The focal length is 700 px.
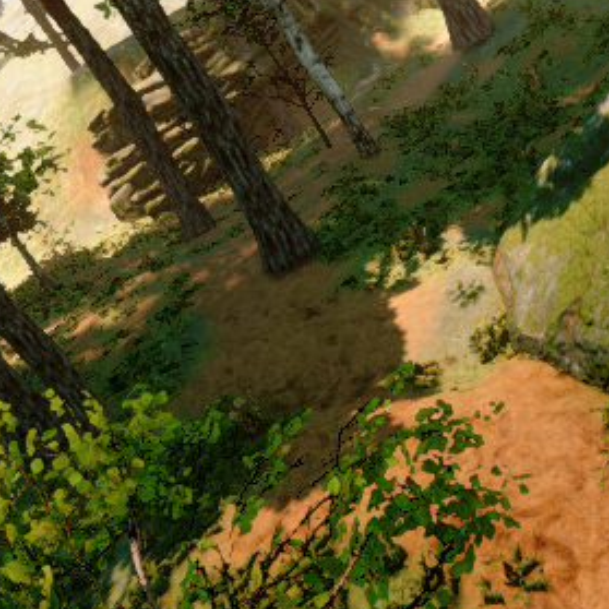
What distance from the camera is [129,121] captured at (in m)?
26.0

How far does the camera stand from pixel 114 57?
1497 inches

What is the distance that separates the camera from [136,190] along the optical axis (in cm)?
3611

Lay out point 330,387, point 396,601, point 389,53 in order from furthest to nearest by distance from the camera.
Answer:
point 389,53
point 330,387
point 396,601

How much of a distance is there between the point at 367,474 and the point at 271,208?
1464 centimetres

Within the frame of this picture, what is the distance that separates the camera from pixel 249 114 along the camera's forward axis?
35796 mm

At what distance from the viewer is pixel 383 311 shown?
14.7 m

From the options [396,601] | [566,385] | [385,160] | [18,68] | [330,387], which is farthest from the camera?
[18,68]

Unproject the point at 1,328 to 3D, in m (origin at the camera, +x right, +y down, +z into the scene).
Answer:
(-5.29, 0.27, 13.93)

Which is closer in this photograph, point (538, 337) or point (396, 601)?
point (396, 601)

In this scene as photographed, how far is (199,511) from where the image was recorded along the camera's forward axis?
1261 cm

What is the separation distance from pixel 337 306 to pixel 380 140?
1046cm

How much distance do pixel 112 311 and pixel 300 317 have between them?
28.1 ft

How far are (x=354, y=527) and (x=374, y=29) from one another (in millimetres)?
37754

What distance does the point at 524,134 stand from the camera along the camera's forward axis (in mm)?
18360

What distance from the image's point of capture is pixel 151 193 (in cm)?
3548

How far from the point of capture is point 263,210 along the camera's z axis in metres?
18.5

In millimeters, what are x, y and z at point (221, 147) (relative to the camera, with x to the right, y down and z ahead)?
(-2033, -4057, 17869)

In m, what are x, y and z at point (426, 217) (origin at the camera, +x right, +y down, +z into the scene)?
(3.16, -2.28, 17.58)

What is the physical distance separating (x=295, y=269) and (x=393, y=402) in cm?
728

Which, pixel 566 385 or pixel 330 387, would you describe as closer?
pixel 566 385

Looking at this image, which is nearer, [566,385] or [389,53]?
[566,385]

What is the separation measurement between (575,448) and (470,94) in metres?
18.4
